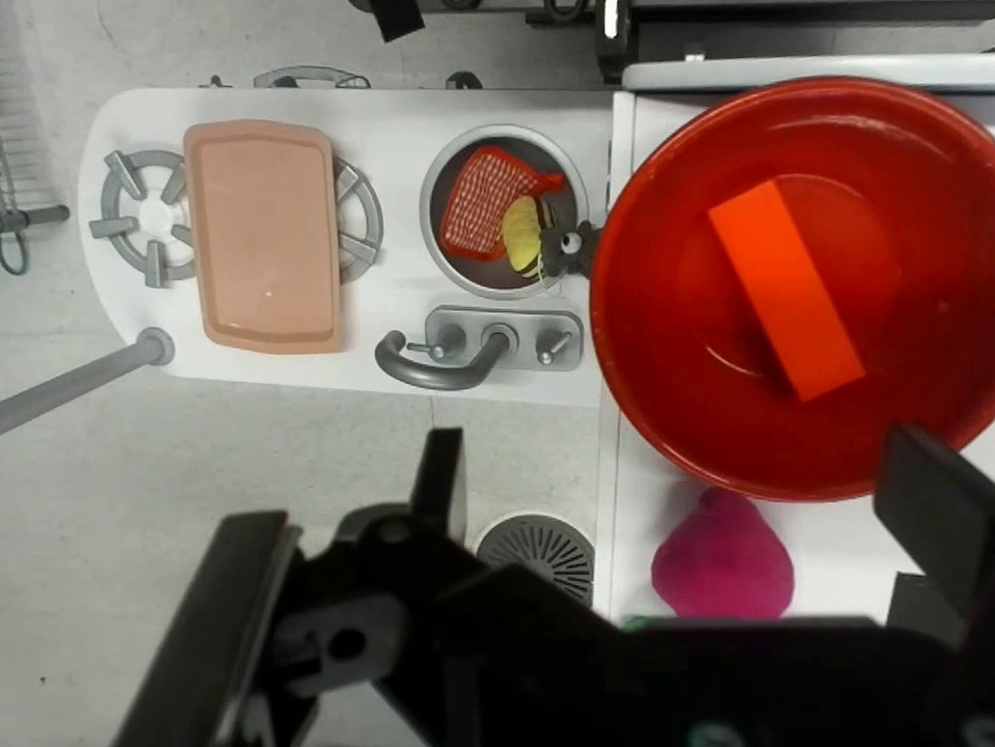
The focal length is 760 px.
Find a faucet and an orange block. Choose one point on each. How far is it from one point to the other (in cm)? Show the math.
Faucet: pixel (430, 377), depth: about 61.1 cm
Orange block: pixel (752, 219), depth: about 30.6 cm
Gap across the image: about 18.4 cm
Depth gap = 61.1 - 30.6 = 30.5 cm
Total distance = sqrt(gap across the image^2 + depth gap^2) = sqrt(18.4^2 + 30.5^2) = 35.6 cm
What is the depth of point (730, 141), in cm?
28.2
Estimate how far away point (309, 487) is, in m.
1.393
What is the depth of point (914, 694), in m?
0.084
